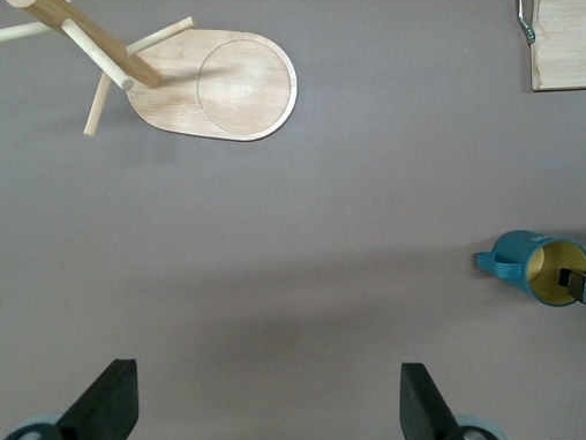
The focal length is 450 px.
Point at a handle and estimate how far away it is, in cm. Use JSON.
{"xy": [504, 270], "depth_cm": 52.8}
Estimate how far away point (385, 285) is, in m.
0.60
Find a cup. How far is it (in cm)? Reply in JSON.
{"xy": [527, 259], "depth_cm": 51.5}
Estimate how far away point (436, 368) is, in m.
0.61
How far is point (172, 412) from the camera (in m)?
0.60
